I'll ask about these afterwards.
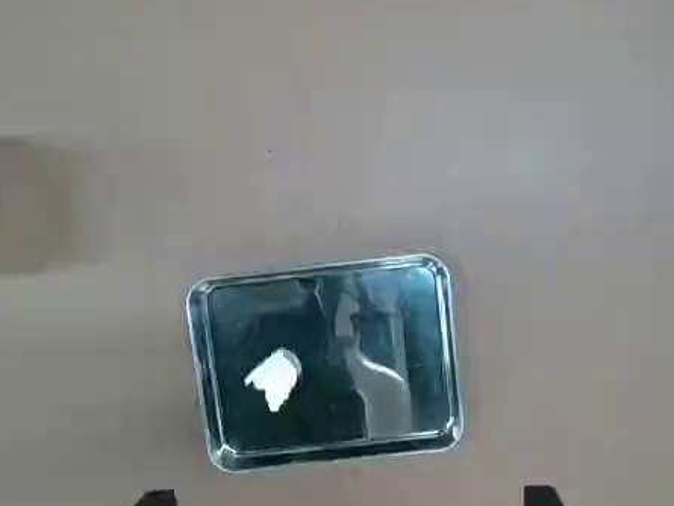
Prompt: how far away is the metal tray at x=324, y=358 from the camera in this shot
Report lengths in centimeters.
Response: 60.1 cm.

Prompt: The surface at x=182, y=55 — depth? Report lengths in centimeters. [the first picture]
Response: 60.4 cm.

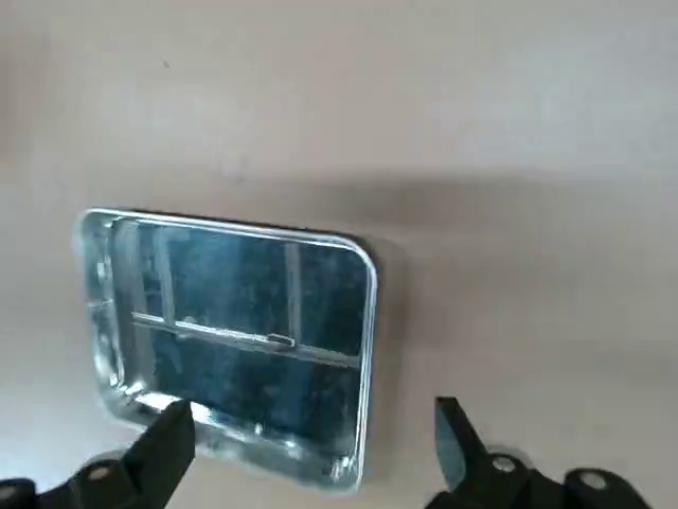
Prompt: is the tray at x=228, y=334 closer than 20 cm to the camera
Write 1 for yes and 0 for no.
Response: 0

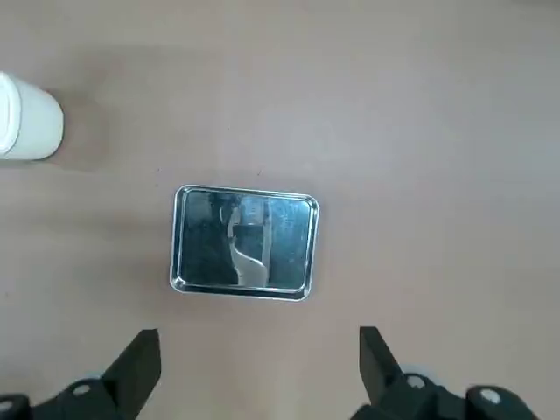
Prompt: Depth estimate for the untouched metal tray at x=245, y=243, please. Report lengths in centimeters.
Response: 64.1 cm.

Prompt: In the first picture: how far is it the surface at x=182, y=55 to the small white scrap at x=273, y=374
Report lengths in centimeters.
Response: 33.2 cm.

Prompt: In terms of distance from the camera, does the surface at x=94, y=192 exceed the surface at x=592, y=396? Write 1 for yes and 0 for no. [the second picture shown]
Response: 1

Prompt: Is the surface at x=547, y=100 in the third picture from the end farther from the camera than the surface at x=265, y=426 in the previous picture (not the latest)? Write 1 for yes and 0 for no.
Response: 1

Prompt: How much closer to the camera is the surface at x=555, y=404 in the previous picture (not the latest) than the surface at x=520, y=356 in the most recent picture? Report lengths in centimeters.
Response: 43.8 cm.

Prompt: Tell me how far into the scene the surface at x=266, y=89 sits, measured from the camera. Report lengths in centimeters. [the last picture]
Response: 62.1 cm.

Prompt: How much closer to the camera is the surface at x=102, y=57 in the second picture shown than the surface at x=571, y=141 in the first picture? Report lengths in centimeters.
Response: 25.0 cm.

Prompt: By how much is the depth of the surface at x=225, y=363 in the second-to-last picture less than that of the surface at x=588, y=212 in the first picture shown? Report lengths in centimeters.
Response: 22.9 cm.

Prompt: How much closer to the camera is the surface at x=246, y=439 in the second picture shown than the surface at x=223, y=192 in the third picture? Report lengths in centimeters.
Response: 27.6 cm.

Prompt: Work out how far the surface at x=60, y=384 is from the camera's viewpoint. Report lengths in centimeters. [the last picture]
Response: 65.1 cm.

